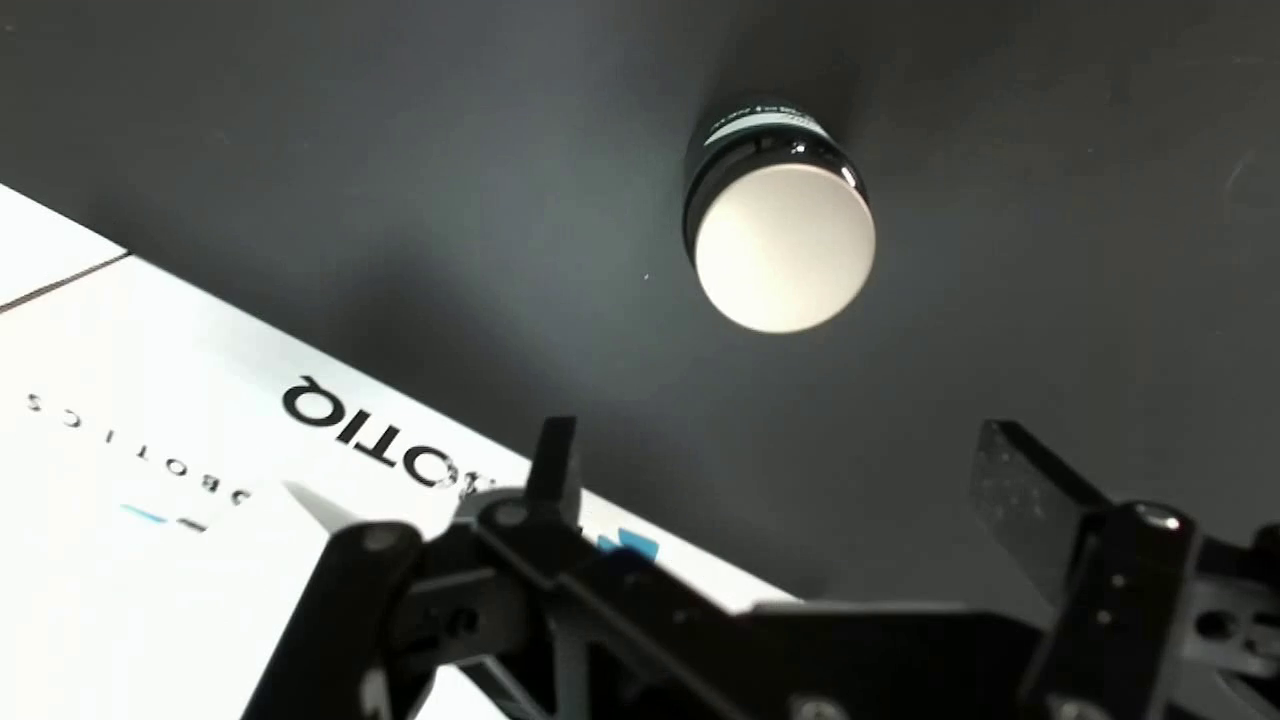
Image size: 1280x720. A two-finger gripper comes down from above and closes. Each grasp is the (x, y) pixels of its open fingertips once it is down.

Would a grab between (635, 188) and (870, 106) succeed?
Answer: No

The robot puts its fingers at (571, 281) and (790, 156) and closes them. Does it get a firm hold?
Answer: No

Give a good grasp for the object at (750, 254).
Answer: [[660, 257], [887, 184]]

